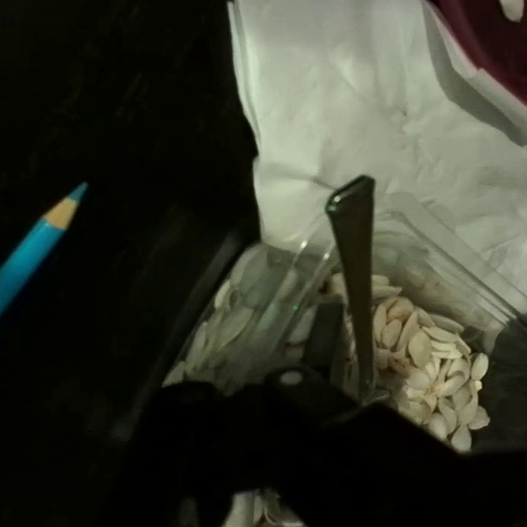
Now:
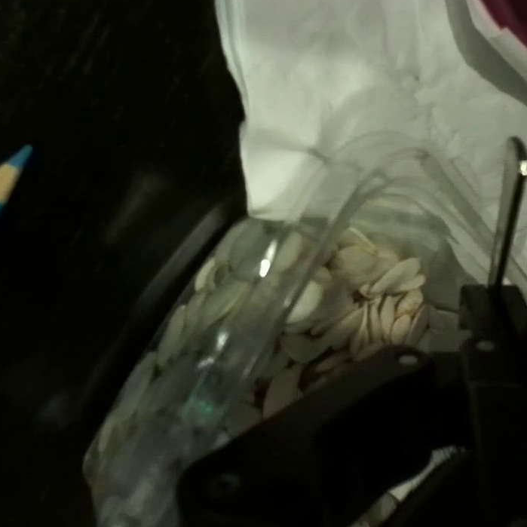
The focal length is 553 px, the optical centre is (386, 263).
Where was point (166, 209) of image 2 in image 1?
[193, 231]
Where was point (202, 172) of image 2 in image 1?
[222, 199]
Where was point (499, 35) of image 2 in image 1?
[476, 75]
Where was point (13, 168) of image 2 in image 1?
[72, 201]
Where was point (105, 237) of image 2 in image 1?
[143, 256]
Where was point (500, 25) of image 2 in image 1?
[476, 66]
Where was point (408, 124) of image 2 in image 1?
[397, 153]
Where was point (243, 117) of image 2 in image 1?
[257, 153]
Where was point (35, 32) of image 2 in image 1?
[91, 91]
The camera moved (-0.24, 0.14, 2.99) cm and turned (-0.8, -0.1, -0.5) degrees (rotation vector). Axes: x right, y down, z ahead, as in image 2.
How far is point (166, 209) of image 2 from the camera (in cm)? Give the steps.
In image 1: (193, 231)
Lens distortion: small
Without the rotation = (193, 231) rotated by (0.8, 0.1, 0.5) degrees = (194, 222)
Disparity in x = 194 - 166 = 28 px
Pixels from centre = 194 - 386 = -192 px
Depth = (focal length · move right - pixels from centre · move ahead) / disparity = (553 · (-0.24) - (-192) · 2.99) / 28 = (-132.72 - (-574.08)) / 28 = 441.36 / 28 = 15.8 cm
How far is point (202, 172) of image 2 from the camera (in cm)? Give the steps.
In image 1: (222, 199)
Lens distortion: small
Without the rotation = (222, 199) rotated by (0.8, 0.1, 0.5) degrees = (223, 190)
Disparity in x = 223 - 202 = 21 px
Pixels from centre = 223 - 386 = -163 px
Depth = (focal length · move right - pixels from centre · move ahead) / disparity = (553 · (-0.24) - (-163) · 2.99) / 21 = (-132.72 - (-487.37)) / 21 = 354.65 / 21 = 16.9 cm
